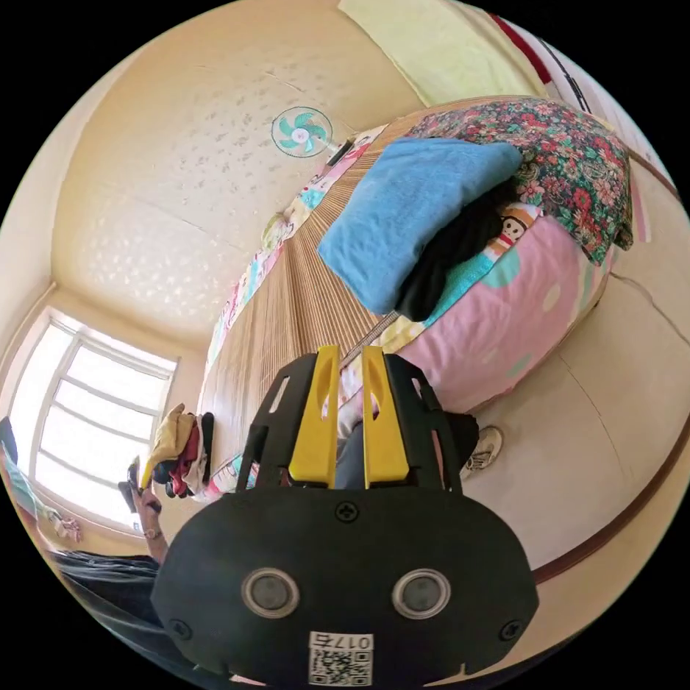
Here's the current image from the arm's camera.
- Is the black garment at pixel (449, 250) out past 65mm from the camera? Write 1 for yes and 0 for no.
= 1
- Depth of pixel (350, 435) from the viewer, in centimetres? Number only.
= 27
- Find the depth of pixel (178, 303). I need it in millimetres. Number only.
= 1460
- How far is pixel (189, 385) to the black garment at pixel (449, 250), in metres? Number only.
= 2.15
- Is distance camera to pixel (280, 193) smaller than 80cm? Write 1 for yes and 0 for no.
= 0
